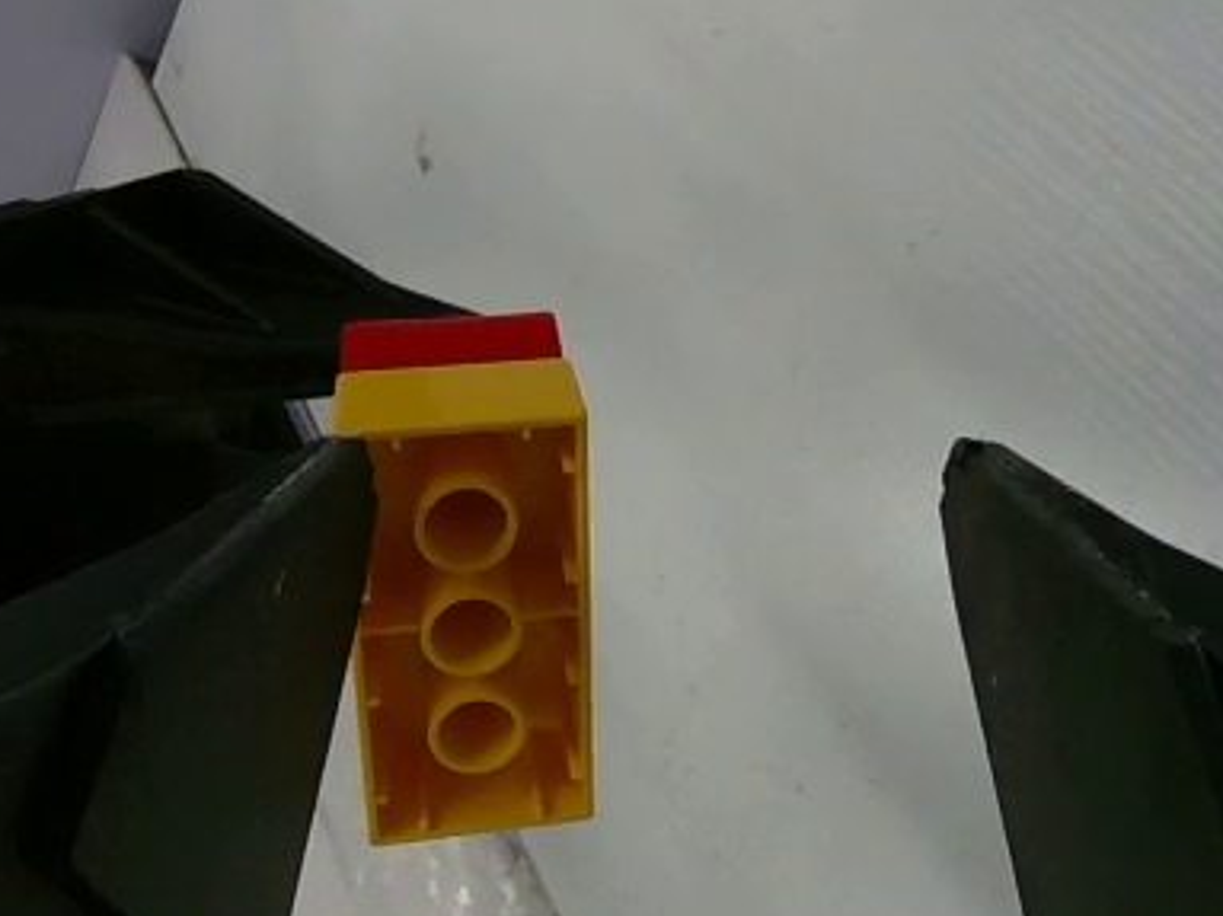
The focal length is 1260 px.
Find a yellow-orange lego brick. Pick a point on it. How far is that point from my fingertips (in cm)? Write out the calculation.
Where the fingertips would meet: at (653, 464), depth: about 14.9 cm
Yellow-orange lego brick: at (477, 643), depth: about 16.6 cm
Forward = object depth - fingertip depth = 16.6 - 14.9 = 1.7 cm
Right of the fingertips: about -2.3 cm
Down from the fingertips: about 2.6 cm
Distance = sqrt(forward^2 + right^2 + down^2) = sqrt(1.7^2 + (-2.3)^2 + 2.6^2) = 3.9 cm
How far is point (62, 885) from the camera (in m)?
0.076
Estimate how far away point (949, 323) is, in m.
0.336
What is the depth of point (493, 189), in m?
0.492
